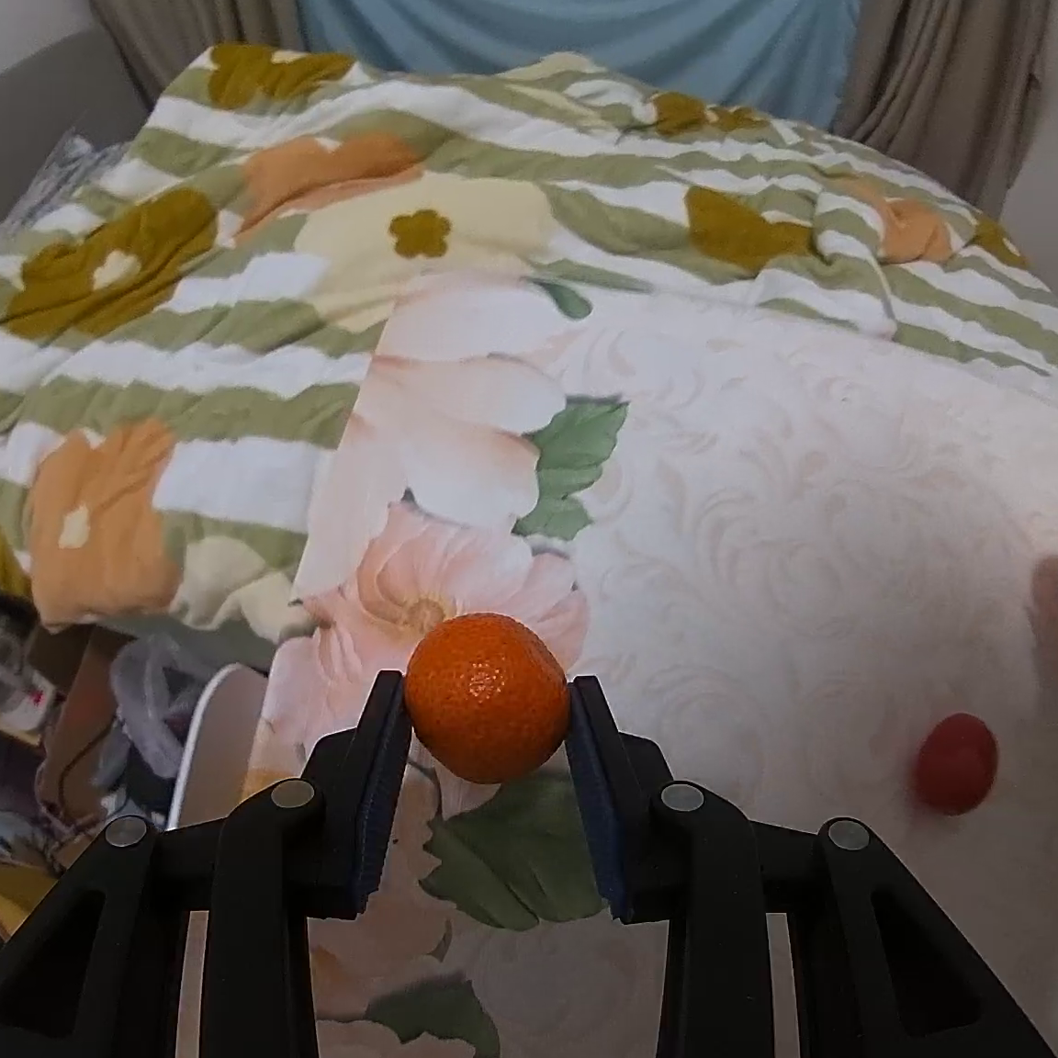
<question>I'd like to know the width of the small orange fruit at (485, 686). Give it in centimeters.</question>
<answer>3.1 cm</answer>
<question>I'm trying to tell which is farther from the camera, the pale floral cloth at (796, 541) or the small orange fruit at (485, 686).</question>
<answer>the pale floral cloth</answer>
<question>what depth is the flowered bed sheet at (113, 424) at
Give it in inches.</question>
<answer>18.9 in</answer>
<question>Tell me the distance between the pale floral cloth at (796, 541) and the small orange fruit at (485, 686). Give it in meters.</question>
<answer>0.136 m</answer>
